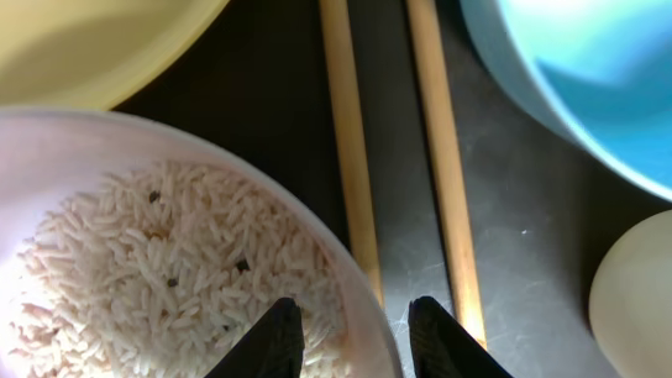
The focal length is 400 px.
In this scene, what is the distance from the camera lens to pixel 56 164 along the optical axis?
0.097 meters

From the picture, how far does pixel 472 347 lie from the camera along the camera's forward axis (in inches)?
2.75

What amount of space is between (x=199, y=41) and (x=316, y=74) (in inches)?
1.27

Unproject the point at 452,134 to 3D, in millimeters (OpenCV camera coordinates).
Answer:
(33, -15, 111)

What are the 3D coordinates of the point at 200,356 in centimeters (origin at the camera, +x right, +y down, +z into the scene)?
(-3.6, 4.4, 10.8)

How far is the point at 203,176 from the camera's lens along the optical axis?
104mm

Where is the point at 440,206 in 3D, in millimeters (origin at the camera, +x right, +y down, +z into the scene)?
(30, 5, 115)

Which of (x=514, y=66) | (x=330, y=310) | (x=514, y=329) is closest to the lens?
(x=514, y=66)

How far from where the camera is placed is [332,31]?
0.106 m

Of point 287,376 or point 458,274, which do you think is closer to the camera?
point 287,376

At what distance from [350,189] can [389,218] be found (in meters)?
0.015

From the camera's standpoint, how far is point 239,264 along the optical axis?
0.105 meters

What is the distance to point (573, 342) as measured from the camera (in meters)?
0.126

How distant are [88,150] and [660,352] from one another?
0.145m

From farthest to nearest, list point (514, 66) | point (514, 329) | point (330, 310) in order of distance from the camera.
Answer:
1. point (514, 329)
2. point (330, 310)
3. point (514, 66)

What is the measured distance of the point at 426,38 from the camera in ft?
0.348

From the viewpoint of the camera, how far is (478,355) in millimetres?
68

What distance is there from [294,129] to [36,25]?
0.071 metres

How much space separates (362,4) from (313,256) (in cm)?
6.8

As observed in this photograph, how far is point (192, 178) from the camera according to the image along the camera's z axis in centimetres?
10.4

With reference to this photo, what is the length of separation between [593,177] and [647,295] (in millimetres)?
35

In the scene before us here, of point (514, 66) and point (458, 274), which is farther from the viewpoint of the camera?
point (458, 274)

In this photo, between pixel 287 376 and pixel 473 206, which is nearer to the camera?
pixel 287 376
